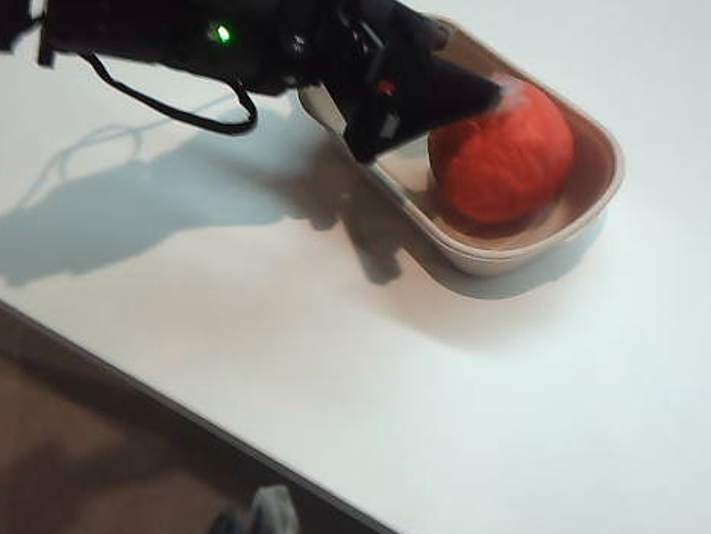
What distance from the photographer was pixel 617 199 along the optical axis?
1.349ft

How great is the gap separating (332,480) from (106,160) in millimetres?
261

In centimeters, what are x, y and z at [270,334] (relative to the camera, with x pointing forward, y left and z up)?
(37.6, 4.7, -3.7)

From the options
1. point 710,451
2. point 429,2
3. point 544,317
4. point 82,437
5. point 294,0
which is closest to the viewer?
point 294,0

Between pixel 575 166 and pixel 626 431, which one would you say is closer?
pixel 626 431

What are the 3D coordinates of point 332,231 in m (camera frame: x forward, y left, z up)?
(0.410, 0.014, 0.021)

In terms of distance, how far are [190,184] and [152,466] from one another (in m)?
0.84

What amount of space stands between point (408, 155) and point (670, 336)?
0.18 metres

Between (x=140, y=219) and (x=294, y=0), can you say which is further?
(x=140, y=219)

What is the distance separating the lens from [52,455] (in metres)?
1.16

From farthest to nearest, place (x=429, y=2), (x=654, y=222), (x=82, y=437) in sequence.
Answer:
1. (x=82, y=437)
2. (x=429, y=2)
3. (x=654, y=222)

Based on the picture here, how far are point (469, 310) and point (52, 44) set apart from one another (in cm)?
24.1

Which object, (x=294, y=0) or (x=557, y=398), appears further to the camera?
(x=557, y=398)

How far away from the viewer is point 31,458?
1160mm

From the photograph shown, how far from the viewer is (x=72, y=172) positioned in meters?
0.45

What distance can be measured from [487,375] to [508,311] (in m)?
0.04

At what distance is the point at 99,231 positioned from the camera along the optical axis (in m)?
0.42

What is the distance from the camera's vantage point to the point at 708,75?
458 mm

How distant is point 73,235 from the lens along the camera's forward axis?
0.42 metres

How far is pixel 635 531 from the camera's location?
1.039 ft

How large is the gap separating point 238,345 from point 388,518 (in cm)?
11.9

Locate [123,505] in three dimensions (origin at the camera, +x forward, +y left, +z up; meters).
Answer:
(1.110, 0.376, -0.387)

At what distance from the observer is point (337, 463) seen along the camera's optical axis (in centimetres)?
33.8
